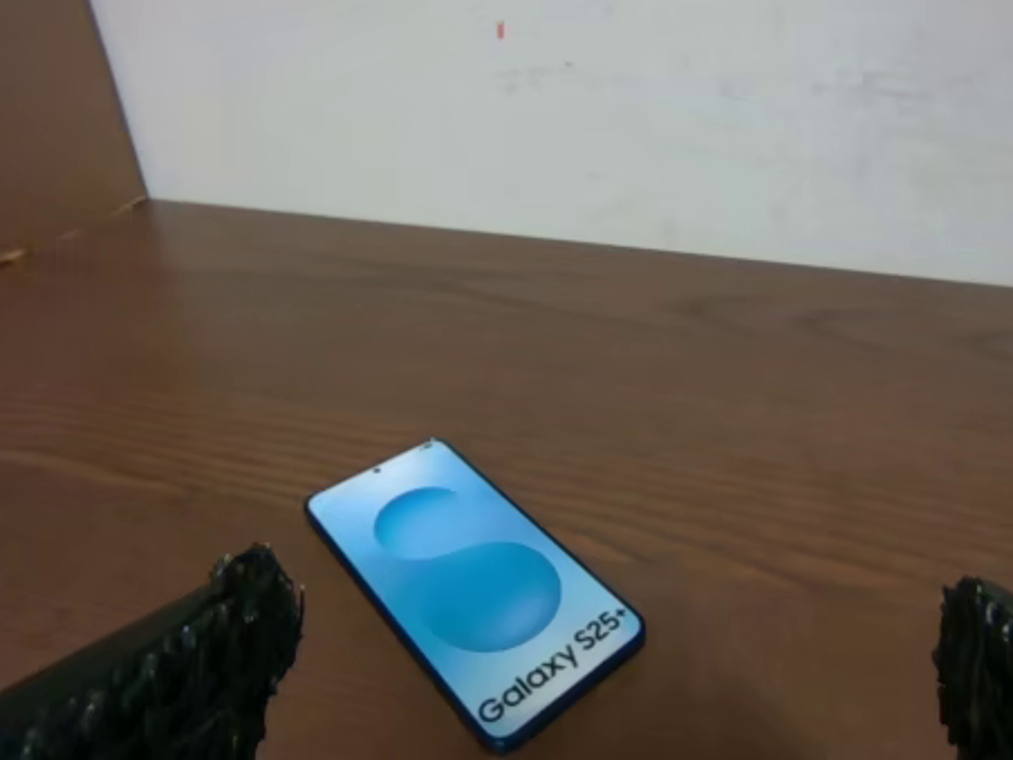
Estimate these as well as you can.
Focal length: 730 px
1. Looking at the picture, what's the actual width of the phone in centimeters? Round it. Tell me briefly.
Side to side, the width of the phone is about 7 cm.
